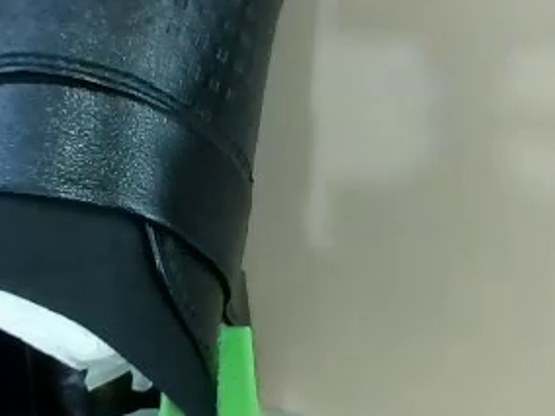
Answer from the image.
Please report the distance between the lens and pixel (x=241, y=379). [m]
0.126 metres, roughly.
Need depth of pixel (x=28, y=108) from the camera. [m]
0.110 metres or so.
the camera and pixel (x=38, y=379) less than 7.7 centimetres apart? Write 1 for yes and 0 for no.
0
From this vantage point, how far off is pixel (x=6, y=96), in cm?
11.1 centimetres or so.
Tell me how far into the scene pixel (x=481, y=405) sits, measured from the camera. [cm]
Pixel (x=481, y=405) sits about 22.8 centimetres away.
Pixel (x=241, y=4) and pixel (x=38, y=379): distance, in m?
Best guess: 0.091 metres.
